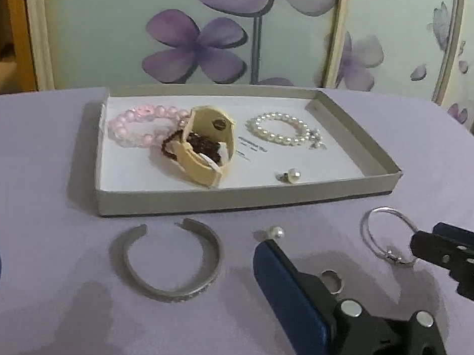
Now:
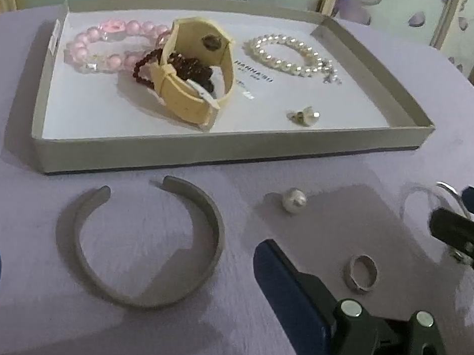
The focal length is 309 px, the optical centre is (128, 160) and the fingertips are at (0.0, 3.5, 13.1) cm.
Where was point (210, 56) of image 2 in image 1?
[219, 135]
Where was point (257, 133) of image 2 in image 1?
[251, 188]
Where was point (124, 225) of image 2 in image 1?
[155, 252]
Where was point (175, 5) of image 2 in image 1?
[193, 92]
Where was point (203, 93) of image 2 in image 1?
[211, 163]
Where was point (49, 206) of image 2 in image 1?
[103, 238]
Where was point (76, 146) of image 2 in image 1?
[125, 196]
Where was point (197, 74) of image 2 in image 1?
[208, 149]
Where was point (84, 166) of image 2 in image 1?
[129, 211]
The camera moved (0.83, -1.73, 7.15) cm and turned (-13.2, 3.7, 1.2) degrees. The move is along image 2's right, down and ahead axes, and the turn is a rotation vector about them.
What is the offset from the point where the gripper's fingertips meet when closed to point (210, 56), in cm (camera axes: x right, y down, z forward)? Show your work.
Match in image 1: (219, 135)
Lens distortion: too large to triangulate
Depth ≈ 20.8 cm
Right of the camera ≈ 5.9 cm
Down from the camera ≈ -7.4 cm
Offset = (right, down, depth) - fingertips = (5.9, -7.4, 20.8) - (0.0, 3.5, 13.1) = (5.9, -10.9, 7.7) cm
Between the fingers? no
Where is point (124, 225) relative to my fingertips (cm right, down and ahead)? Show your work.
Match in image 1: (155, 252)
Lens distortion: small
Without the rotation = (155, 252) rotated by (13.2, -3.7, -1.2) degrees = (135, 178)
Shift in y = 178 - 225 = -47 px
Pixels from centre = 178 - 160 = 18 px
Depth = (focal length × move down - pixels from centre × move ahead) / shift = (309 × (-1.73) - 18 × 7.15) / (-47) = (-534.57 - 128.7) / (-47) = -663.27 / (-47) = 14.1 cm
Right of the camera = (x - centre x) × depth / focal length = (124 - 128) × 14.1 / 309 = -0.2 cm
Down from the camera = (y - centre y) × depth / focal length = (225 - 160) × 14.1 / 309 = 3.0 cm
Offset = (right, down, depth) - fingertips = (-0.2, 3.0, 14.1) - (0.0, 3.5, 13.1) = (-0.2, -0.5, 1.0) cm
Between the fingers? maybe
